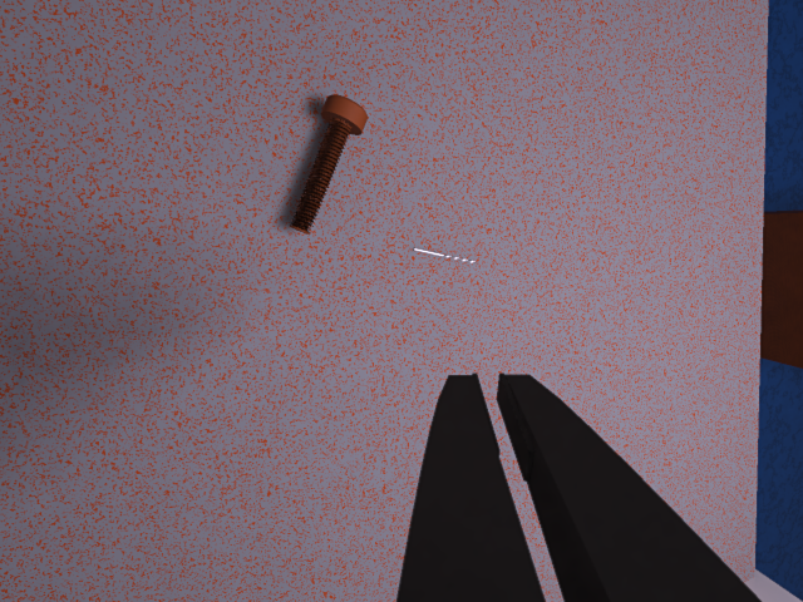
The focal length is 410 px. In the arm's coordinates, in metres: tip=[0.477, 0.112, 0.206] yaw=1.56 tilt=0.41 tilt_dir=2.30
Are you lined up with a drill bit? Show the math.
Drill bit: at (442, 255)
Spot straight below the gripper: (360, 298)
Gap right in the picture ≈ 0.069 m
Gap up in the picture ≈ 0.033 m
Picture right, in the arm's axes = (cos(yaw), sin(yaw)) = (cos(1.56), sin(1.56)) = (0.011, 1.000)
Picture up, in the arm's axes = (-sin(yaw), cos(yaw)) = (-1.000, 0.011)
Move = gap right × picture right + gap up × picture up = 0.069 × (0.011, 1.000) + 0.033 × (-1.000, 0.011) = (-0.032, 0.069) m
Target = tip + move = (0.477, 0.112) + (-0.032, 0.069) = (0.445, 0.181) m
Distance to move = √((-0.032)² + 0.069²) = 0.076 m
Lined up (within 0.02 m)? 0.076 ≥ 0.02, so no
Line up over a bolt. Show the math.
Bolt: at (340, 126)
Spot straight below the gripper: (360, 298)
Gap right in the picture ≈ -0.016 m
Gap up in the picture ≈ 0.123 m
Picture right, in the arm's axes = (cos(yaw), sin(yaw)) = (cos(1.56), sin(1.56)) = (0.011, 1.000)
Picture up, in the arm's axes = (-sin(yaw), cos(yaw)) = (-1.000, 0.011)
Move = gap right × picture right + gap up × picture up = -0.016 × (0.011, 1.000) + 0.123 × (-1.000, 0.011) = (-0.123, -0.015) m
Target = tip + move = (0.477, 0.112) + (-0.123, -0.015) = (0.354, 0.097) m
Distance to move = √((-0.123)² + (-0.015)²) = 0.124 m
Already lined up (within 0.02 m)? 0.124 ≥ 0.02, so no
